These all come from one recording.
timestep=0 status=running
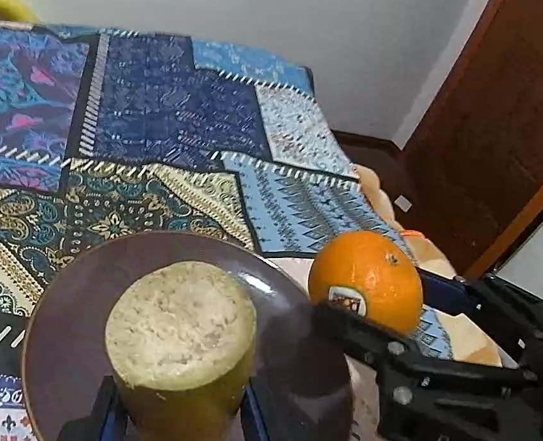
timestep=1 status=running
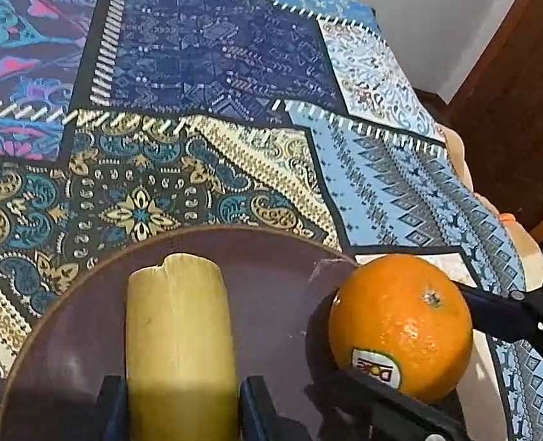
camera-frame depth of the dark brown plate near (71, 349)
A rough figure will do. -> Roughly 113 mm from the viewpoint.
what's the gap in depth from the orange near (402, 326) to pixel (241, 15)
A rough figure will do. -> Roughly 209 mm farther from the camera.
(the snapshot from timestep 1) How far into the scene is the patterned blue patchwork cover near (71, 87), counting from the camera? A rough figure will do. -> Depth: 229 mm.
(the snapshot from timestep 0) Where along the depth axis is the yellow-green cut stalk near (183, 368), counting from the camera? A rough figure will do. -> About 78 mm from the camera.
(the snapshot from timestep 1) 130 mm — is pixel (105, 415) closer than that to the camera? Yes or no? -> Yes.
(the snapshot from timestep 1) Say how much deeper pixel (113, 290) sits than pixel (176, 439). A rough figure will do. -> by 41 mm
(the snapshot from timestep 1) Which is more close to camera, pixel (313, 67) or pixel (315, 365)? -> Going with pixel (315, 365).
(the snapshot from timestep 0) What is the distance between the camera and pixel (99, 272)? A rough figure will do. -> Somewhere near 217 mm.
